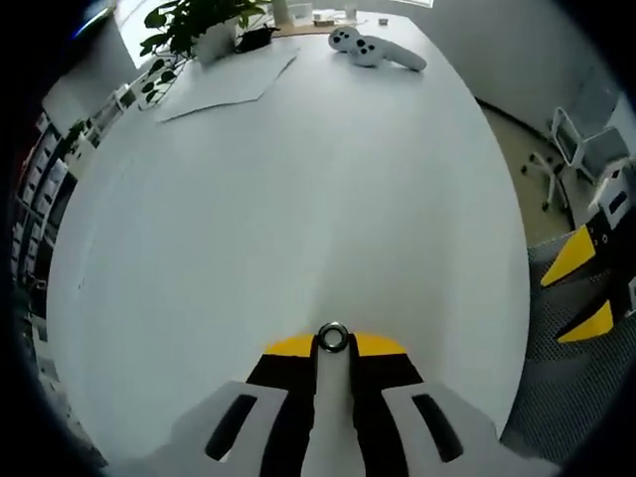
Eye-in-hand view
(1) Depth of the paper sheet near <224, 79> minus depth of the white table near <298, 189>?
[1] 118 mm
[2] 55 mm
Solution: 1
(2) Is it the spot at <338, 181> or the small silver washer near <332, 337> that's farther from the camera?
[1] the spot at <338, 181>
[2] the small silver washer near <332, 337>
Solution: 1
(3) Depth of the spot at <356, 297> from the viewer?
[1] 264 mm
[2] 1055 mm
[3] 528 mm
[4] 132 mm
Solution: 4
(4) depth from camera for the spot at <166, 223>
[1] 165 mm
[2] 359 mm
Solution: 1
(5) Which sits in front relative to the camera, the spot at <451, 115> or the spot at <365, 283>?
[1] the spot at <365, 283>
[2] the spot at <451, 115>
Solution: 1
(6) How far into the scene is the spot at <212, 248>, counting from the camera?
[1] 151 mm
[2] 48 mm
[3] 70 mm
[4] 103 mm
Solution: 1
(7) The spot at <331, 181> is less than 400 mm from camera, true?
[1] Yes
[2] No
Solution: 1
